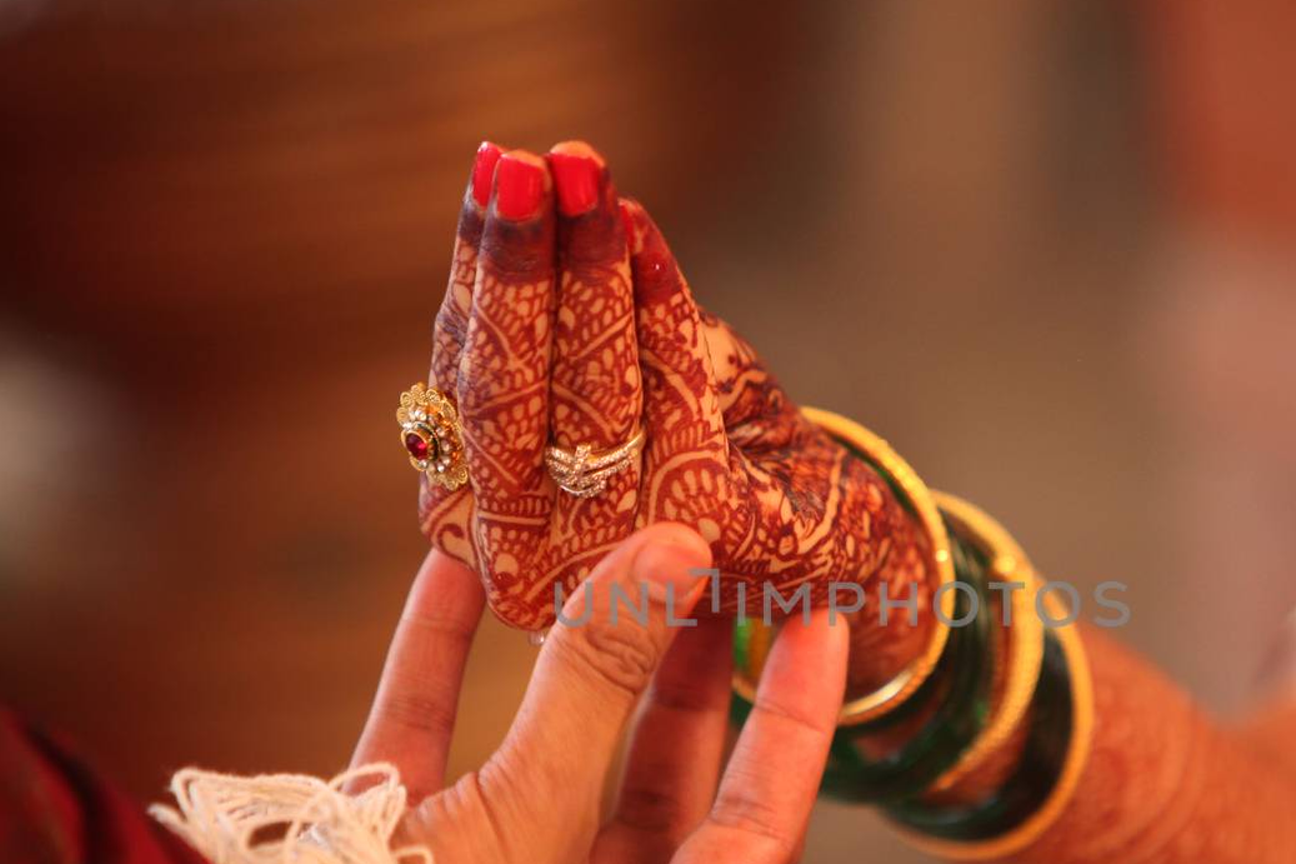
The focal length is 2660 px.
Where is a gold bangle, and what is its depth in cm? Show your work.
Pixel: (934, 548)
Edge pixels: (857, 724), (890, 448)
Apparent size = sqrt((890 - 857)**2 + (724 - 448)**2) = 278 px
True size ~ 5.6 cm
Depth = focal length * true size / apparent size = 2660 * 5.6 / 278 = 53.6 cm
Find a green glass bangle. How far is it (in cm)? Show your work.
Pixel: (944, 720)
Edge pixels: (870, 800), (987, 564)
Apparent size = sqrt((987 - 870)**2 + (800 - 564)**2) = 263 px
True size ~ 5.4 cm
Depth = focal length * true size / apparent size = 2660 * 5.4 / 263 = 54.6 cm
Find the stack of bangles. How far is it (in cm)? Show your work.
Pixel: (962, 690)
Edge pixels: (890, 445), (990, 854)
Apparent size = sqrt((990 - 890)**2 + (854 - 445)**2) = 421 px
True size ~ 8.6 cm
Depth = focal length * true size / apparent size = 2660 * 8.6 / 421 = 54.3 cm
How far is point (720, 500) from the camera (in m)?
0.48
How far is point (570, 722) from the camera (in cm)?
47.0
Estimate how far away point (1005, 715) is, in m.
0.54
